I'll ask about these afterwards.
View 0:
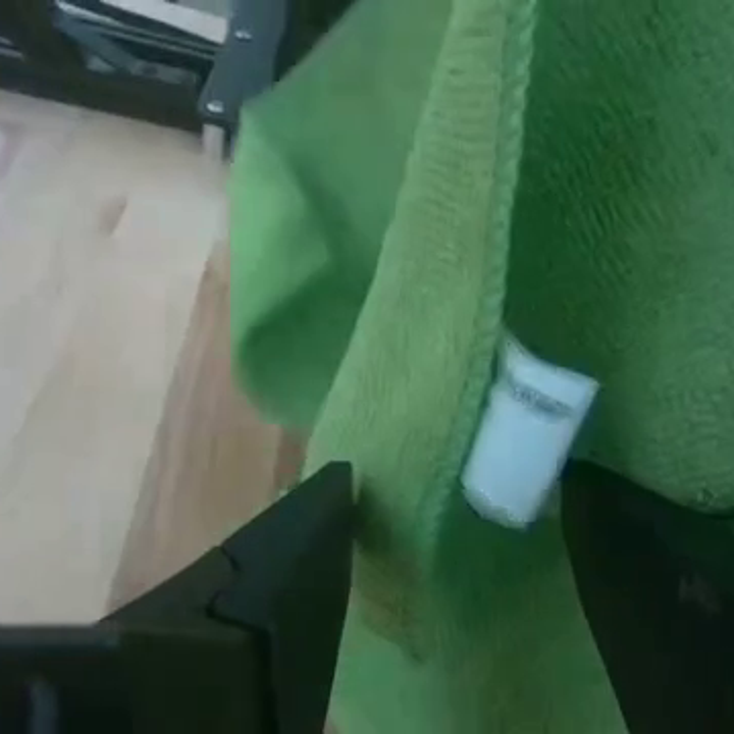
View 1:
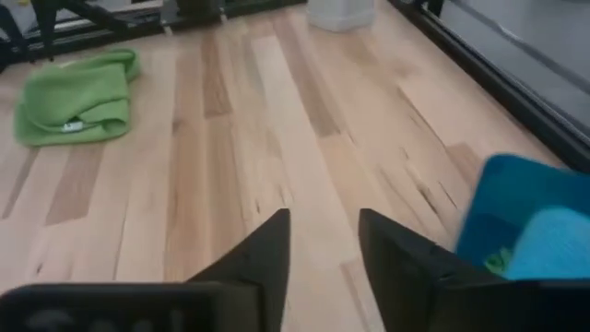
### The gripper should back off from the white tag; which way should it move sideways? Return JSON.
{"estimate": "right"}

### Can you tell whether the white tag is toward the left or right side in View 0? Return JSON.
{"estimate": "right"}

